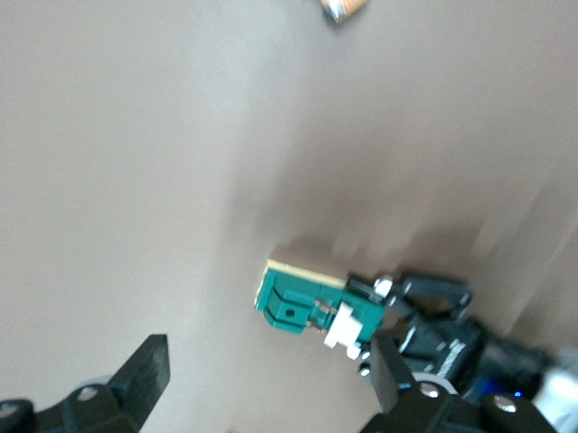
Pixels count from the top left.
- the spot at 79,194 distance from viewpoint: 13 in
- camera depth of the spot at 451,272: 14 in
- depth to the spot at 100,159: 12 in
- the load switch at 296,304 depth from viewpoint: 12 in
